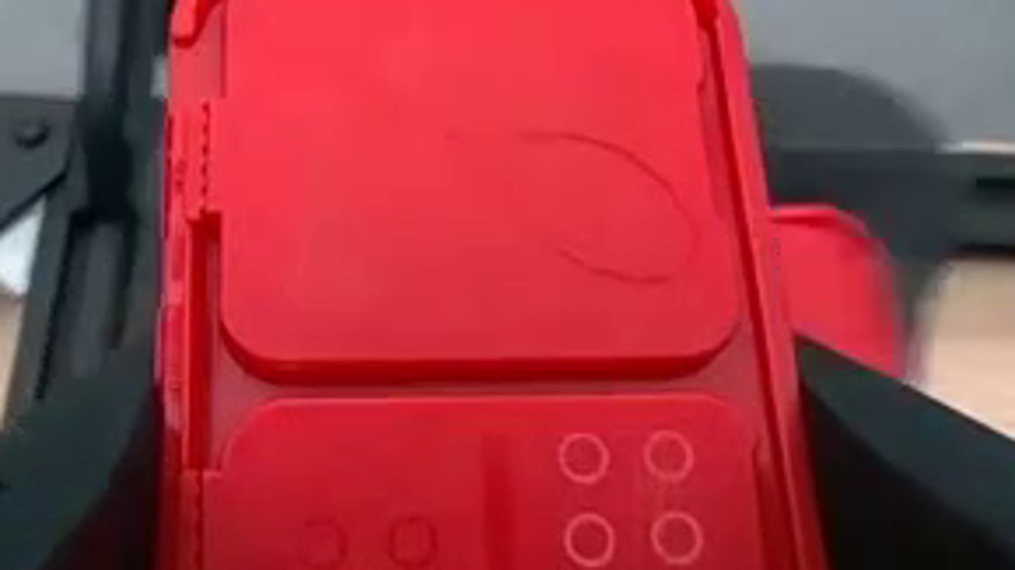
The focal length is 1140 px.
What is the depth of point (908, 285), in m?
0.179
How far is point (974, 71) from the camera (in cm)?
116.5
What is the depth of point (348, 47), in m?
0.092
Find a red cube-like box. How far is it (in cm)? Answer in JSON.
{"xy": [477, 309], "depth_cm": 8.4}
